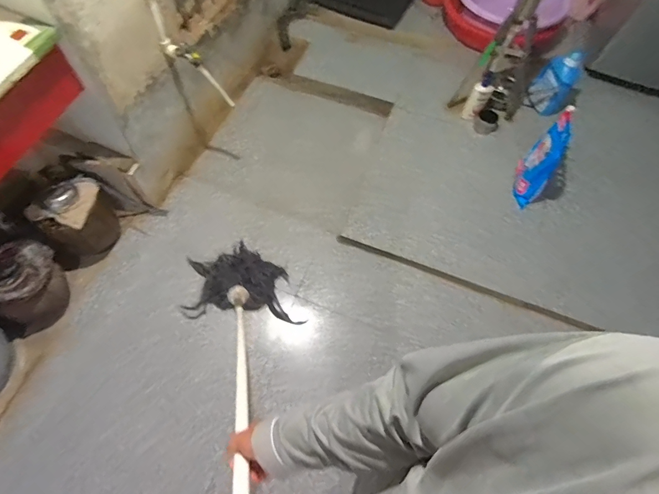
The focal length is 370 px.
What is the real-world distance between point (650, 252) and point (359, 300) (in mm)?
1391

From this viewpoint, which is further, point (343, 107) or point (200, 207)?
point (343, 107)

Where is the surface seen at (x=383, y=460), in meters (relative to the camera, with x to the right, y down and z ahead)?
(0.064, 0.260, 0.460)

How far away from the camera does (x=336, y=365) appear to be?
1407 mm

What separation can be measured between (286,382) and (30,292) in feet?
3.122

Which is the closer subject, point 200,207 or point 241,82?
point 200,207

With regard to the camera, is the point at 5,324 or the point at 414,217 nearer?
the point at 5,324

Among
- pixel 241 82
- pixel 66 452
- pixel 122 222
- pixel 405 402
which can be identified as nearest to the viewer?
pixel 405 402

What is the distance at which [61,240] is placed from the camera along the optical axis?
1.434 metres

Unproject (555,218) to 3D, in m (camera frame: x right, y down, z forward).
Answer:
(1.021, -0.129, 1.765)

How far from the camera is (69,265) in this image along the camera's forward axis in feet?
4.962

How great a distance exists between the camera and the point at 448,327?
4.987 ft

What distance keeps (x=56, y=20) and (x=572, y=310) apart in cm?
209.2

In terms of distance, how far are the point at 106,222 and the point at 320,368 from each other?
106.6 centimetres

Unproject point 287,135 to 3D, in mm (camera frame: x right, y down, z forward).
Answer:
(-221, -582, 1943)

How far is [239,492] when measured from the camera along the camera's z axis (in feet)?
1.700

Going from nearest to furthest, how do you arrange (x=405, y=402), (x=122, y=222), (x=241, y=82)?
1. (x=405, y=402)
2. (x=122, y=222)
3. (x=241, y=82)

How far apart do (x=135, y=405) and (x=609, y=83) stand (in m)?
2.909

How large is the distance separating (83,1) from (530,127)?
184.6cm

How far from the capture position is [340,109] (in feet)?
6.647

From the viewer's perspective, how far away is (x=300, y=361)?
1.415m

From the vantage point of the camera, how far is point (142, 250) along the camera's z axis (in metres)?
1.538

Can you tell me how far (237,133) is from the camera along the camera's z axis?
1948 millimetres
